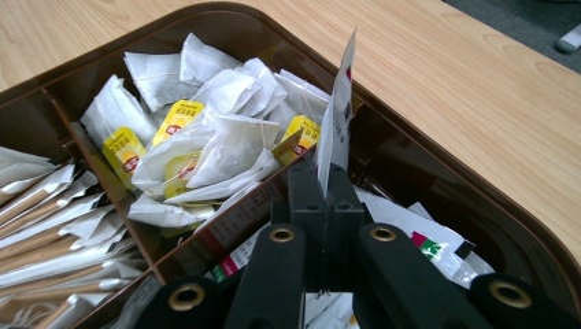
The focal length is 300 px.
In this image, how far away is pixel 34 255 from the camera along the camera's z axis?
0.131m

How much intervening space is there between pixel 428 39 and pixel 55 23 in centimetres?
34.7

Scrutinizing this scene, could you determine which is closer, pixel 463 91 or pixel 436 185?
pixel 436 185

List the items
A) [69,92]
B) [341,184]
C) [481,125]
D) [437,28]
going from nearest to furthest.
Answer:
[341,184], [69,92], [481,125], [437,28]

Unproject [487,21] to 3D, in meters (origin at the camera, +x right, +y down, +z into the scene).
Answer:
(0.855, -0.621, 1.281)

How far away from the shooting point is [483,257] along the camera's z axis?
0.469ft

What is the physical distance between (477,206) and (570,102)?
17.5cm

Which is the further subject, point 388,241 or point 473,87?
point 473,87

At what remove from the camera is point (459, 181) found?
0.436 feet

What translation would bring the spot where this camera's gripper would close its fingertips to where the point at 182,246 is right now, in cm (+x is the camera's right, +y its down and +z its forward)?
(-5.4, 2.8, 1.2)

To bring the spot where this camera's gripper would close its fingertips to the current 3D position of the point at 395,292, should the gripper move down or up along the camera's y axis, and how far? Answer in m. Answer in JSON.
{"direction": "down", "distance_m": 0.016}

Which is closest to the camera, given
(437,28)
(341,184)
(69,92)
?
(341,184)

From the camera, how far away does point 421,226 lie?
14.0 cm

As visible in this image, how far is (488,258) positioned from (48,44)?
370mm

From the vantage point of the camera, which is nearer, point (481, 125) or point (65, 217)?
point (65, 217)

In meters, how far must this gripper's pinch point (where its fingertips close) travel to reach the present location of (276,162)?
0.035

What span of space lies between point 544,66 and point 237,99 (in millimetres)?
256

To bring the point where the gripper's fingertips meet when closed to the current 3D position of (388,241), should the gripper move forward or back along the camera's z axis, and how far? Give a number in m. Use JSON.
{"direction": "back", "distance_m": 0.045}

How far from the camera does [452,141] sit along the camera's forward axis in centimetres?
21.2

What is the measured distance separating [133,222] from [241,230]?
0.160ft

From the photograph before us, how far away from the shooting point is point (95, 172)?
5.57 inches

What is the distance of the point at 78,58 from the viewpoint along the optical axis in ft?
0.550

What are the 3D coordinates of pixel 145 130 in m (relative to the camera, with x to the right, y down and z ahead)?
(-0.082, -0.019, 0.168)

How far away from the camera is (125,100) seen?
170 millimetres

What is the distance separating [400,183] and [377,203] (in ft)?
0.075

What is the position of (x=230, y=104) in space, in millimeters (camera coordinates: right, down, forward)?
(-32, -32, 161)

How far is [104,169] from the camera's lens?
156 millimetres
